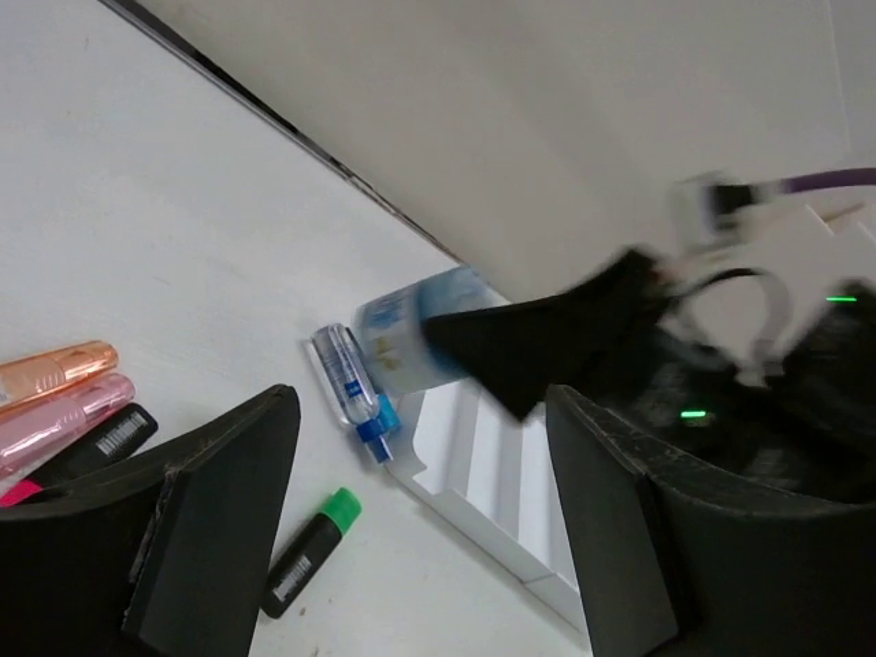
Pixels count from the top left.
Q: If the photo were rotated a quarter turn counterclockwise, would the orange highlighter @ (34, 377) end up nearer the top or bottom?
A: Bottom.
Q: Coming at the orange highlighter @ (34, 377) from the side nearest the gripper: is that from the right or left in the image?
A: Right.
